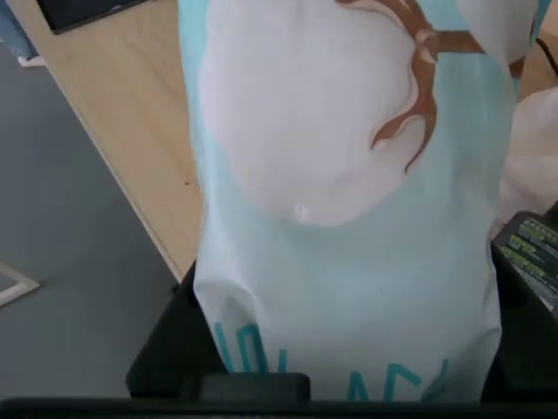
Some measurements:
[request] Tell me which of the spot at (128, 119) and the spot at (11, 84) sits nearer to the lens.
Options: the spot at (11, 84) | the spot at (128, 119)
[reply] the spot at (128, 119)
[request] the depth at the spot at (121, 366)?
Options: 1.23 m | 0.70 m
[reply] 1.23 m
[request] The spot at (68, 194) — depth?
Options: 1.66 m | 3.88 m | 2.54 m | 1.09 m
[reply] 1.66 m
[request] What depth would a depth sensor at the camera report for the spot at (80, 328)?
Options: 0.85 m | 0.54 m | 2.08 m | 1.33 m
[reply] 1.33 m
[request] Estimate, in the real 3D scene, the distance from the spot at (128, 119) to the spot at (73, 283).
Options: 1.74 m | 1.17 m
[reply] 1.17 m
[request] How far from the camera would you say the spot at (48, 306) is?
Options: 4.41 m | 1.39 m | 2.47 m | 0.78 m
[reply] 1.39 m
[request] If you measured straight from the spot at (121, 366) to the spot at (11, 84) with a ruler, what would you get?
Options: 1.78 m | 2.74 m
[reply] 1.78 m
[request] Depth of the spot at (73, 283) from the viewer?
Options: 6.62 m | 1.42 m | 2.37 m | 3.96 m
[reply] 1.42 m
